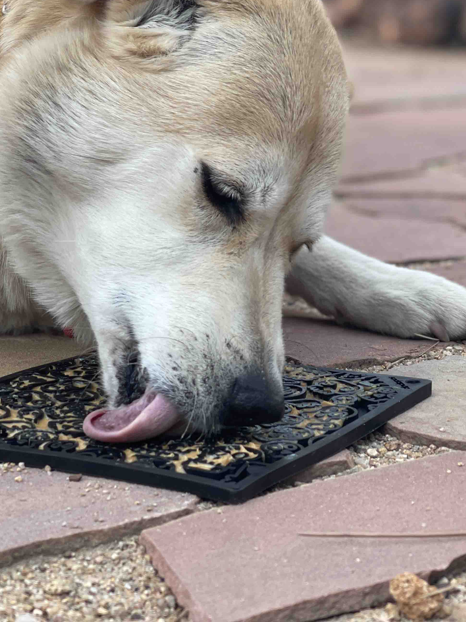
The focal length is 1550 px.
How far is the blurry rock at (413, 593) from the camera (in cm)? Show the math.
Edges: (391, 595), (443, 595)
Actual size ≈ 2.4 cm
Apparent size = 443 − 391 = 52 px
Distance from the camera = focal length × actual size ÷ apparent size = 1550 × 2.4 ÷ 52 = 71.5 cm
